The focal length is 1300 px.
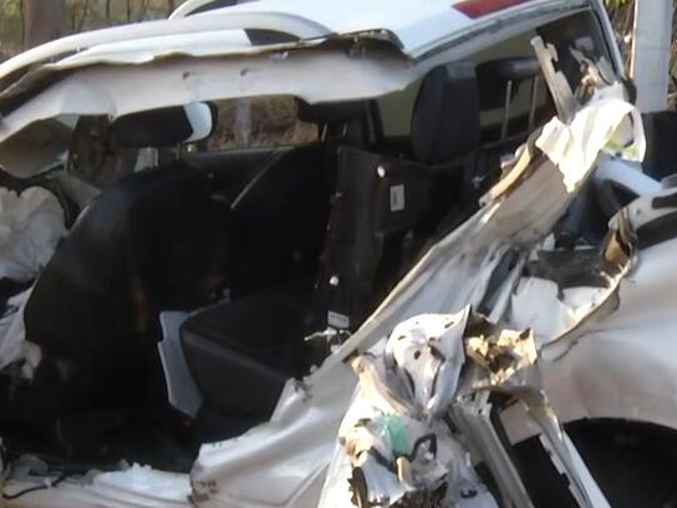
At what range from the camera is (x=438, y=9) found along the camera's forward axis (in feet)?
11.1

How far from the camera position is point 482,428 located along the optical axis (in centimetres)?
262

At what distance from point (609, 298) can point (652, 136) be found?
179cm

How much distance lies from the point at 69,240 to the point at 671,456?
76.9 inches

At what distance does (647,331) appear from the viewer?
268cm

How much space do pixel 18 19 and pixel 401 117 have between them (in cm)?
4547

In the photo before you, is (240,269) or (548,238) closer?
(548,238)

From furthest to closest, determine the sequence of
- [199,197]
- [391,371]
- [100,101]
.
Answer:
[199,197], [100,101], [391,371]

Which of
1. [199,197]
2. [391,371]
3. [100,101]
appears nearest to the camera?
[391,371]

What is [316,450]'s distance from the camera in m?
3.18

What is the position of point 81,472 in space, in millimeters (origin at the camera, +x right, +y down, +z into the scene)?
(-761, 647, 3798)

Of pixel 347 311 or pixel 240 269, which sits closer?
pixel 347 311

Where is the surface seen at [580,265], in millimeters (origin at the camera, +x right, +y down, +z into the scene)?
(509, 26, 2799)

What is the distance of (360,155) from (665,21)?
7.57 feet

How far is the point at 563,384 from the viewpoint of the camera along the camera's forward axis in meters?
2.78

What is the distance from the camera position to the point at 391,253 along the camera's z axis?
3521 mm

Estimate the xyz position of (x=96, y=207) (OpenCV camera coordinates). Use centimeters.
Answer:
(-74, -14, 394)

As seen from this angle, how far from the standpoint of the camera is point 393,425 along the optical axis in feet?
8.44

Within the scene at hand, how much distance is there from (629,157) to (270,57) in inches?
39.6

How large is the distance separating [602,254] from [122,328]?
179cm

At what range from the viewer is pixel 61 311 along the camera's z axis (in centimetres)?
395

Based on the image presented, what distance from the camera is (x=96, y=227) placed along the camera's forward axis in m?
3.92

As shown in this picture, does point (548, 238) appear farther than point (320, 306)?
No
